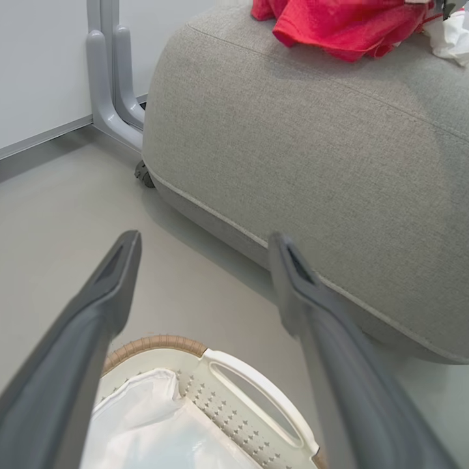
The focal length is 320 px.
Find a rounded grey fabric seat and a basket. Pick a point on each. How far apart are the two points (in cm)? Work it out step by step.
Rounded grey fabric seat: pixel (422, 163), depth ≈ 29.1 cm
Basket: pixel (283, 448), depth ≈ 26.5 cm
Offset in the image plane ≈ 28.3 cm
Depth offset = 29.1 - 26.5 = 2.6 cm
Total distance = sqrt(offset in the image plane^2 + depth offset^2) = sqrt(28.3^2 + 2.6^2) = 28.4 cm
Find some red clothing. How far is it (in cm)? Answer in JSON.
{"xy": [355, 28], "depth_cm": 31.0}
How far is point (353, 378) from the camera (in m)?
0.06
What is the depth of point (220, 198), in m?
0.44
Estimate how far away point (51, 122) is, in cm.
59.9
